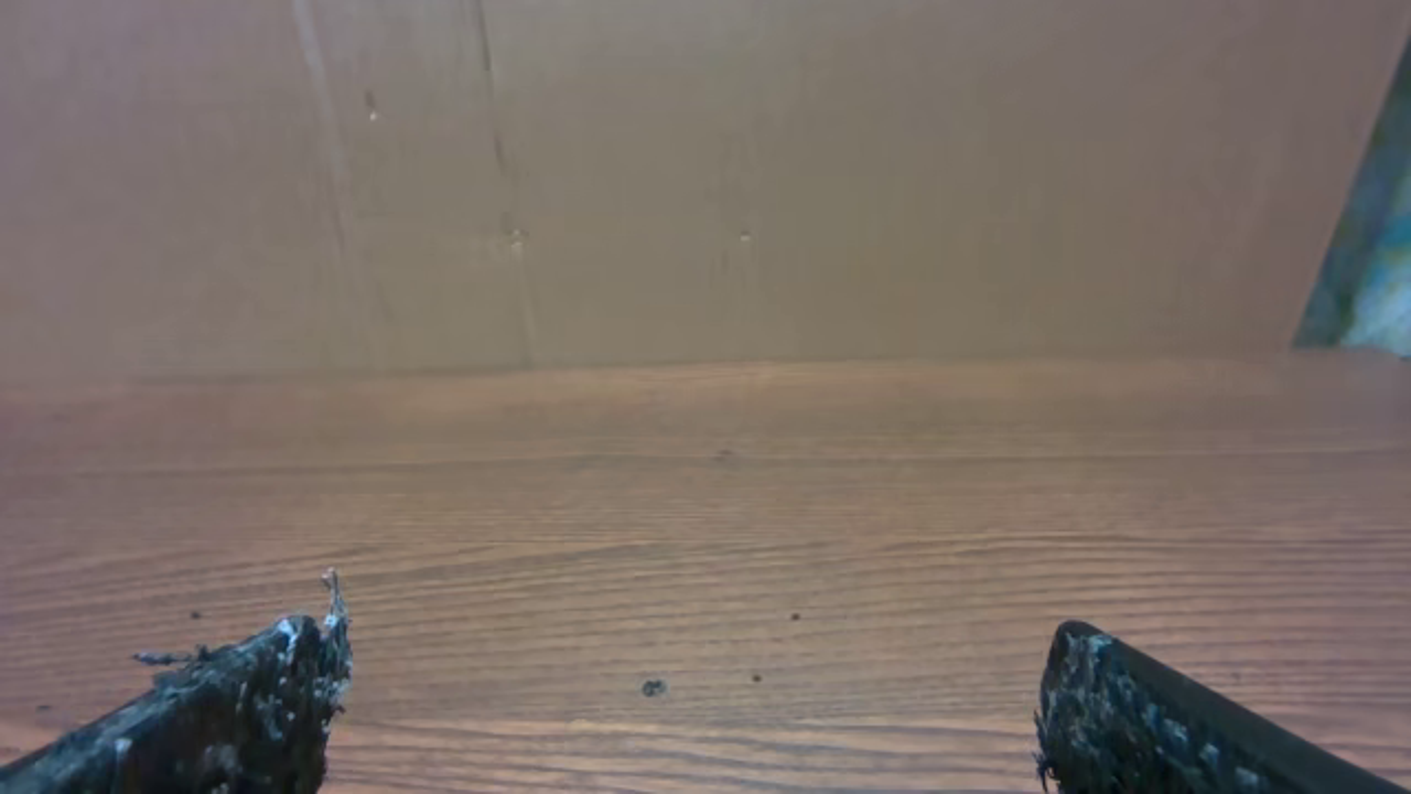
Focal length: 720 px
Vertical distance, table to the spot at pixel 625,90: 22.4 cm
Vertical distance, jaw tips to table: 18.0 cm
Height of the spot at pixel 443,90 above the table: 23.2 cm
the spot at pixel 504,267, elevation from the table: 9.2 cm
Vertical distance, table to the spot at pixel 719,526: 0.0 cm
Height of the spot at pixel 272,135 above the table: 20.8 cm
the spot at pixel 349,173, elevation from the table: 17.5 cm
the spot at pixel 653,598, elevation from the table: 0.0 cm
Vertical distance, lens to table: 25.3 cm
